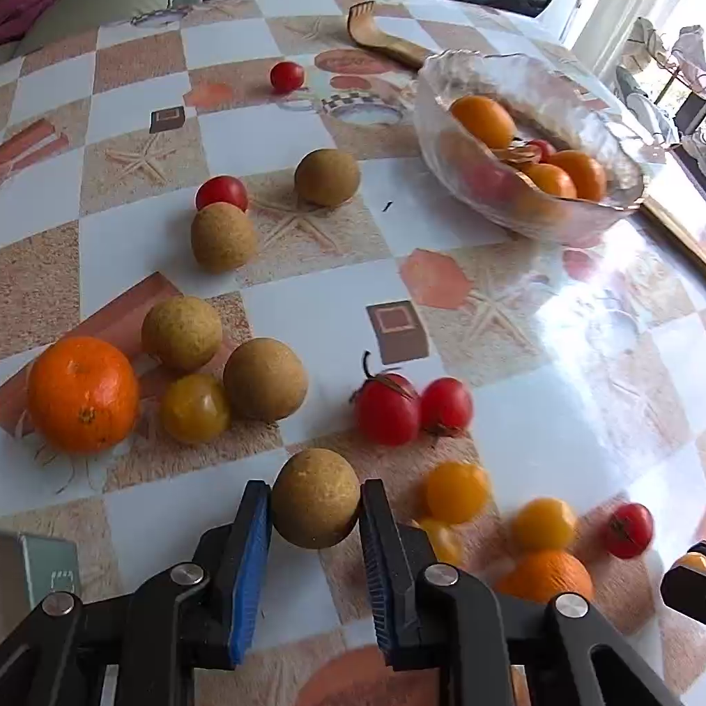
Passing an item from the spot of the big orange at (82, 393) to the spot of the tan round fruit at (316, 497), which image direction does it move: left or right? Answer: Right
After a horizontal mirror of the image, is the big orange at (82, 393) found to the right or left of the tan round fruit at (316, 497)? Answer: Right
